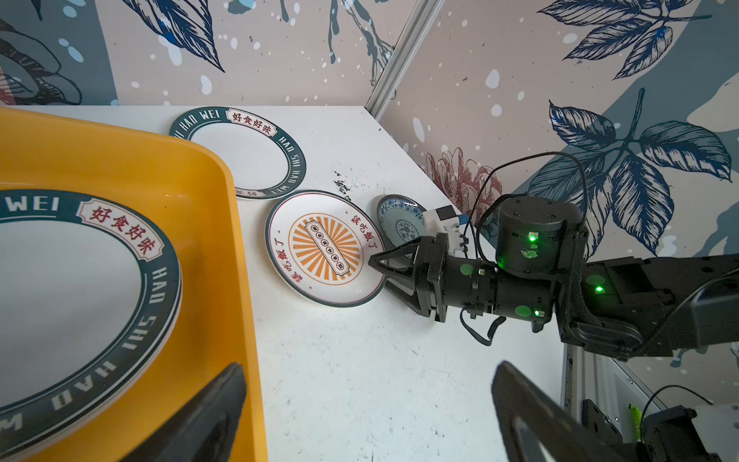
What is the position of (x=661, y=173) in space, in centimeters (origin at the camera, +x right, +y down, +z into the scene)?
(51.4, -8.4, 45.3)

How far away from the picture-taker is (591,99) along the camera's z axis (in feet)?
1.573

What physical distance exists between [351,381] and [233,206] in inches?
8.30

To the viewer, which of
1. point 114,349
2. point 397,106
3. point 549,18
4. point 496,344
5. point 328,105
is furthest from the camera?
point 397,106

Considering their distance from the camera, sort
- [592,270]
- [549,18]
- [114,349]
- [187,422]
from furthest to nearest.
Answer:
1. [549,18]
2. [592,270]
3. [114,349]
4. [187,422]

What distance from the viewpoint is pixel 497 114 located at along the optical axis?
1.915ft

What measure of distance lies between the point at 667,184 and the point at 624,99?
15.8 centimetres

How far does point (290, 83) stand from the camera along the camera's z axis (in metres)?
0.529

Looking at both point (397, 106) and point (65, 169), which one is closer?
point (65, 169)

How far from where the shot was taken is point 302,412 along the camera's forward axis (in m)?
0.244

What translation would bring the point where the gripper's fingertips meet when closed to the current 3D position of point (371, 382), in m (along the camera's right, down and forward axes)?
(0.005, 0.114, 0.197)

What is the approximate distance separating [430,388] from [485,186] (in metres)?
0.480

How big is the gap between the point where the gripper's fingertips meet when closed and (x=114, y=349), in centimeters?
20.6

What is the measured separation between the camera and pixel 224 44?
1.308 ft

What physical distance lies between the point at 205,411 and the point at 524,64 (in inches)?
26.78

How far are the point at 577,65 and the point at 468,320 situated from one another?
0.478 meters

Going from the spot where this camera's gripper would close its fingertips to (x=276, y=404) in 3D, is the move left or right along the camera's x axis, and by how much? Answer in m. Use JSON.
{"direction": "left", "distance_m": 0.083}

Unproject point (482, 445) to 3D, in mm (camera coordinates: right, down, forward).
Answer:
(138, 247, 312)

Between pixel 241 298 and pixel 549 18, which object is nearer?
pixel 241 298

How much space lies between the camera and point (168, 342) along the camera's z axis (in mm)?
226

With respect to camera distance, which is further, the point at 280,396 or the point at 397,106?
the point at 397,106

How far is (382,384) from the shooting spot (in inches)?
11.65

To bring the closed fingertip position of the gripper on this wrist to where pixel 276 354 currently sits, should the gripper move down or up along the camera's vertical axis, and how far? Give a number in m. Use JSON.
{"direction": "down", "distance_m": 0.071}

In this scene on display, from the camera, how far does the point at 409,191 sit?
1.897 ft

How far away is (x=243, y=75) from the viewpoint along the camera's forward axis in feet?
1.478

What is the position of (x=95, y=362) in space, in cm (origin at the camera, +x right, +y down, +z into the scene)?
(-18.7, 8.8, 17.8)

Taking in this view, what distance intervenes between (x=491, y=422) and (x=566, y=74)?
0.570 meters
